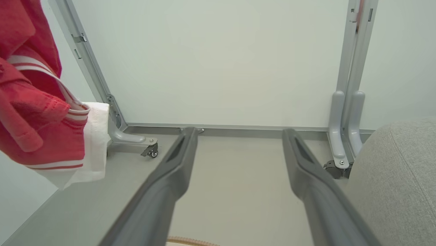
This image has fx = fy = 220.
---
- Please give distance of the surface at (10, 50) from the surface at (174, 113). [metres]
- 0.800 m
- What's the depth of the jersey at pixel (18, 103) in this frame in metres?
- 0.167 m
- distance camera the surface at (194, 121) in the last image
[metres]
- 0.964 m
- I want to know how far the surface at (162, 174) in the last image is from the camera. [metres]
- 0.083 m
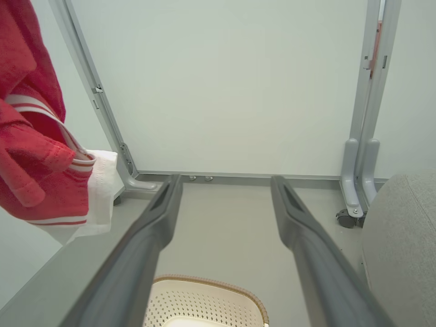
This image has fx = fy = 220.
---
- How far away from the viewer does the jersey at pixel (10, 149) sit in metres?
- 0.138 m
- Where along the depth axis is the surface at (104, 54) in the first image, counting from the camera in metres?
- 0.892 m
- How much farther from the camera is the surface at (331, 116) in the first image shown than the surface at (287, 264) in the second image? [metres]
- 0.107 m
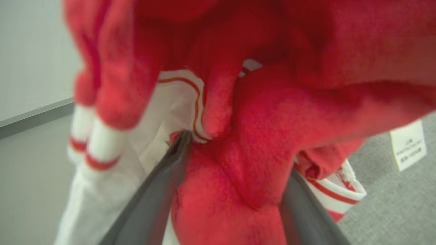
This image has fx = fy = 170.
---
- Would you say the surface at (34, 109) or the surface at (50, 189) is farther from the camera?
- The surface at (34, 109)
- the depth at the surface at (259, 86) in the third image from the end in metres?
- 0.794 m
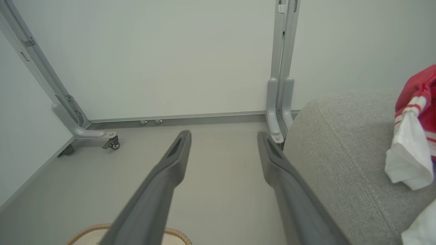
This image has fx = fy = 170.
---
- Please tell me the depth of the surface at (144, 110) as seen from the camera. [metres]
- 0.821 m
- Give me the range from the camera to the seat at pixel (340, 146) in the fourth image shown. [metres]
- 0.251 m
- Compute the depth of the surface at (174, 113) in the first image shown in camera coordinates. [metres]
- 0.972 m
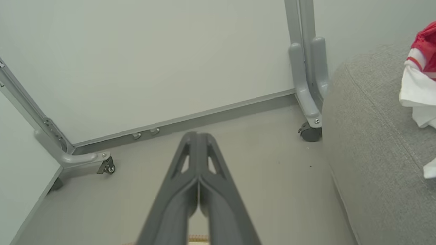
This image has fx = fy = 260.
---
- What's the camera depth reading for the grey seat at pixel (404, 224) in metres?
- 0.286 m
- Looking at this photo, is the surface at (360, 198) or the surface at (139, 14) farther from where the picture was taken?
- The surface at (139, 14)
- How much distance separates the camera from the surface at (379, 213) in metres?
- 0.333 m
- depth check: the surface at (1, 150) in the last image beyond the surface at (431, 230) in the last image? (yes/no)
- Yes
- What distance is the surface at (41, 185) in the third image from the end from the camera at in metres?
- 0.458 m
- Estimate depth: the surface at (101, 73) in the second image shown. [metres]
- 0.891 m
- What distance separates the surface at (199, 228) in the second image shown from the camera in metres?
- 0.837 m
